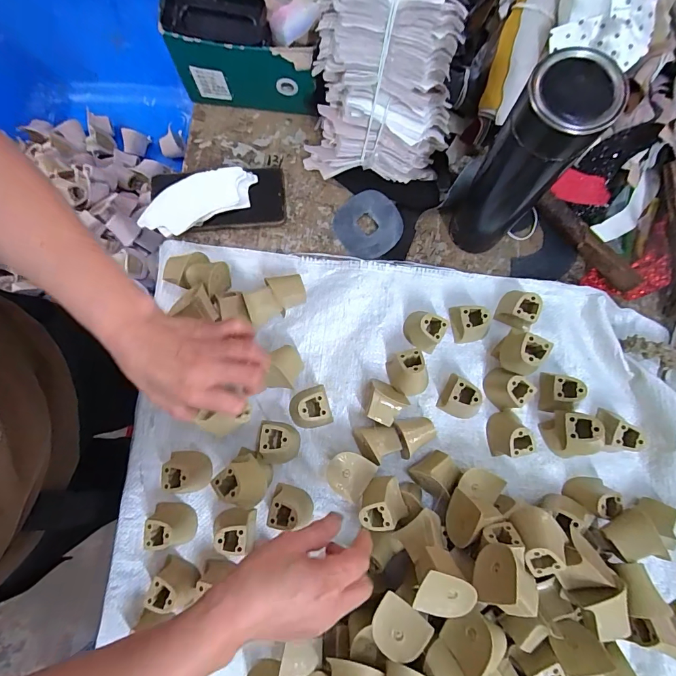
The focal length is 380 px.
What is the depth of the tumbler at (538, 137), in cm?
35.8
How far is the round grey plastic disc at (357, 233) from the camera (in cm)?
47.0
